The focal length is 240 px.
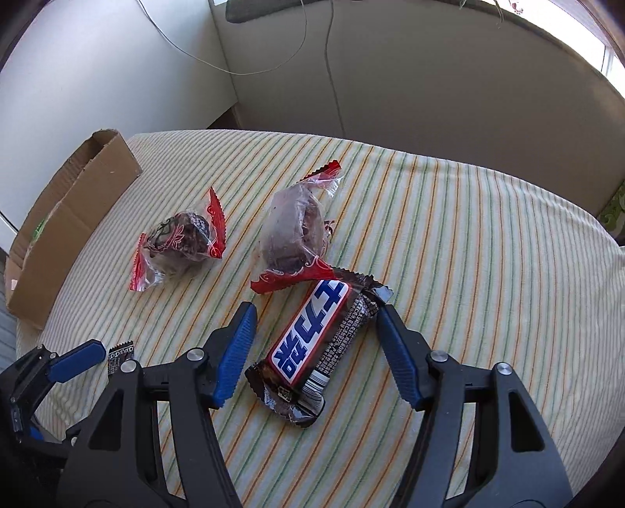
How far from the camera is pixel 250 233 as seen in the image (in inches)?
6.22

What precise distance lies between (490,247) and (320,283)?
4.61 inches

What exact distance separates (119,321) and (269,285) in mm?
131

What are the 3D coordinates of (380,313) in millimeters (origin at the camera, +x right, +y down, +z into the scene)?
(31, 31, 105)

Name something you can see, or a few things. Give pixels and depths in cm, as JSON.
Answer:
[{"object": "chocolate bar", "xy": [316, 348], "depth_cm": 9.8}]

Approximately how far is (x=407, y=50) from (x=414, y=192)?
0.389 m

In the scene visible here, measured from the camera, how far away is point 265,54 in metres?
0.427

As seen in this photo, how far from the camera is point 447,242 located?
0.137 m

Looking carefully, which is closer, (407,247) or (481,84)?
(407,247)

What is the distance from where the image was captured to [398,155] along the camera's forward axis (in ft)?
0.598

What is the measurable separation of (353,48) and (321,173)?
429mm

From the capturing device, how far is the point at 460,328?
109 mm

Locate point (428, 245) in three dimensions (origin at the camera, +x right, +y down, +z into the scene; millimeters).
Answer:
(71, -1, 138)

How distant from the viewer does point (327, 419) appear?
0.314ft

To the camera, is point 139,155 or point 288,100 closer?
point 139,155

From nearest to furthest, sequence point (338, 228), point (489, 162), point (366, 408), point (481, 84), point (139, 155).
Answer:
point (366, 408) → point (338, 228) → point (139, 155) → point (481, 84) → point (489, 162)

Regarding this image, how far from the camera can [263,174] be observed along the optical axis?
0.188 metres

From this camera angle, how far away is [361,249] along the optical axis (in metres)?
0.143
